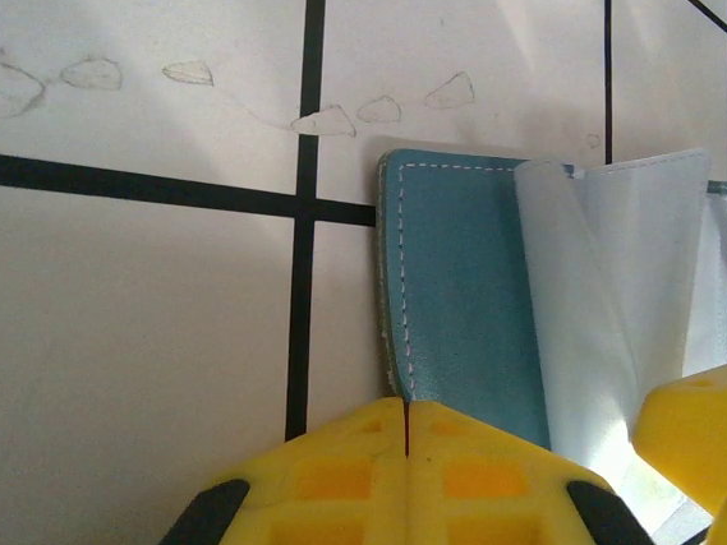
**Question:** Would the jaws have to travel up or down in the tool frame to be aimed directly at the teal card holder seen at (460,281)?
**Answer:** up

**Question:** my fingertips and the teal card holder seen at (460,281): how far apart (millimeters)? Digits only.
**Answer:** 31

